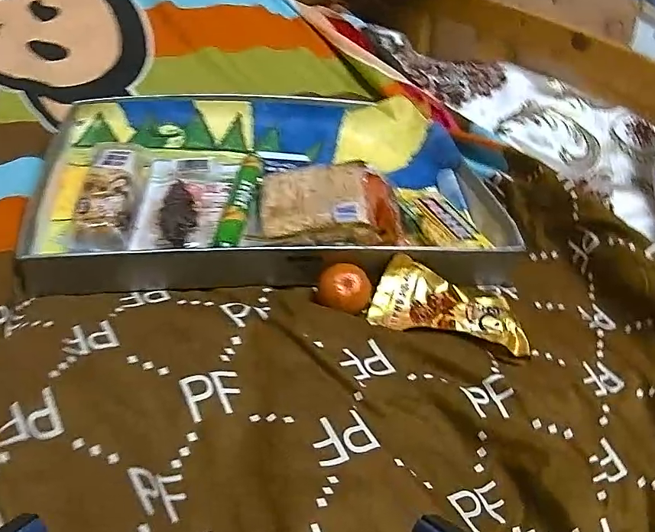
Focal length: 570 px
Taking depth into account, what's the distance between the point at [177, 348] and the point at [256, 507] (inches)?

Approx. 4.2 inches.

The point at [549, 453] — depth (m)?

Approx. 0.264 meters.

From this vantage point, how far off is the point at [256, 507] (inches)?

Approx. 8.9 inches.

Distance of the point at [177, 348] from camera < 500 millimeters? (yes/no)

Yes.

